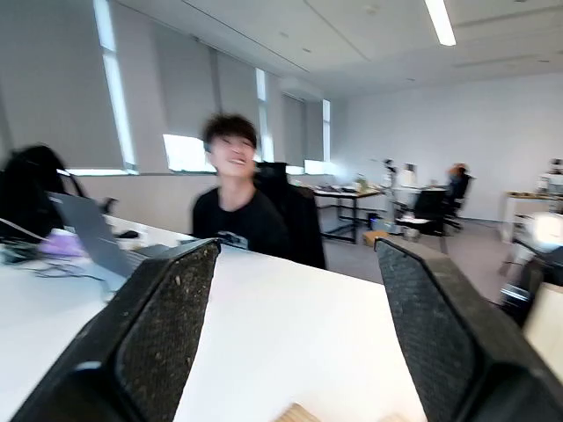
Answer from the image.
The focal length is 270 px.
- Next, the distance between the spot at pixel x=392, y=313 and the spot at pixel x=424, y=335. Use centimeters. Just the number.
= 1.9
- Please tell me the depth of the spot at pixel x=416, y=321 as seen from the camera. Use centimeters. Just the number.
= 7.0
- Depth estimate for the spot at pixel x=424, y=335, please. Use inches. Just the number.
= 2.6
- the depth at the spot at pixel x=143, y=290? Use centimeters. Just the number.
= 6.2
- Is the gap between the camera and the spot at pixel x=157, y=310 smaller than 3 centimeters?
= nope
